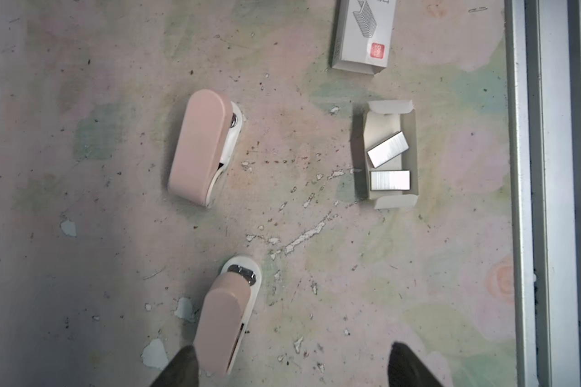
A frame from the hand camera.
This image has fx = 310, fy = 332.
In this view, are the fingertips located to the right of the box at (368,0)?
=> nope
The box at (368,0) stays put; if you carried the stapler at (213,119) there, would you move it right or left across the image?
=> right
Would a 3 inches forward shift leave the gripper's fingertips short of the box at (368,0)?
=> yep
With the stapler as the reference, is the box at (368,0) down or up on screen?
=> up
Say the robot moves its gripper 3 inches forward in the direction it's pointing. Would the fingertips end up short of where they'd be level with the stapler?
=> yep
